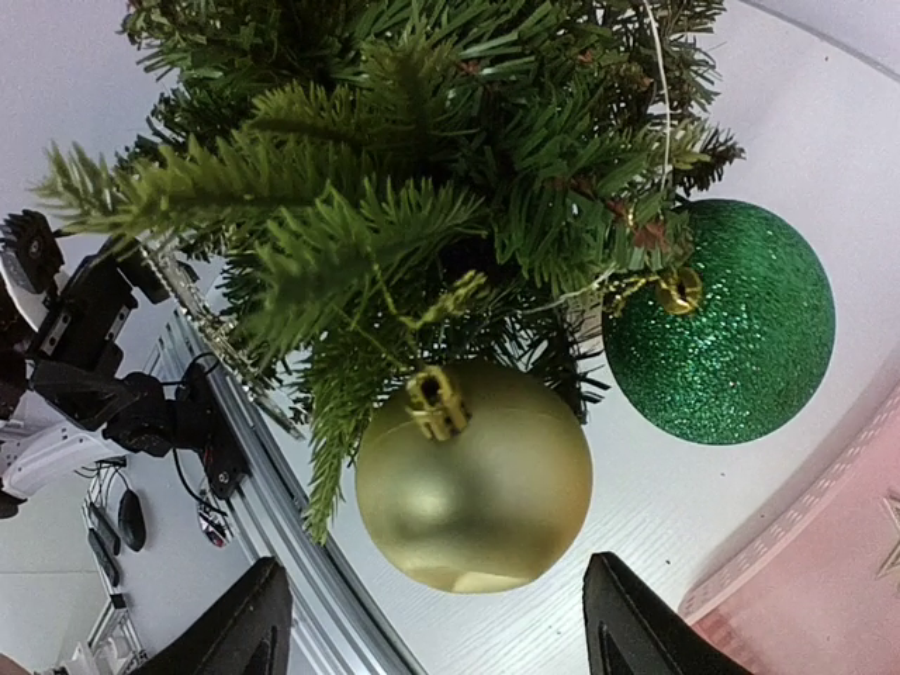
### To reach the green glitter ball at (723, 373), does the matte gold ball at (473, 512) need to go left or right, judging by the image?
right

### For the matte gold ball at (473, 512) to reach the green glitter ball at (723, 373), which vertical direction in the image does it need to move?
up

